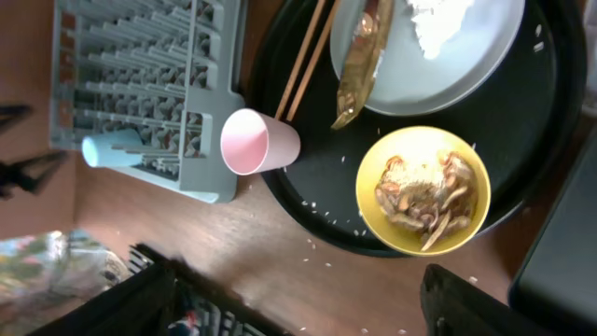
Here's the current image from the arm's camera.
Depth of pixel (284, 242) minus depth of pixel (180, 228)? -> About -13.7 cm
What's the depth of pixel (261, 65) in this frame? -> About 43.3 cm
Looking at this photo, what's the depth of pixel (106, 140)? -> About 55.8 cm
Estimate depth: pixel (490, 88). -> About 28.6 cm
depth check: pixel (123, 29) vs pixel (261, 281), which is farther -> Pixel (123, 29)
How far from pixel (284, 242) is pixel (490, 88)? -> About 30.7 cm
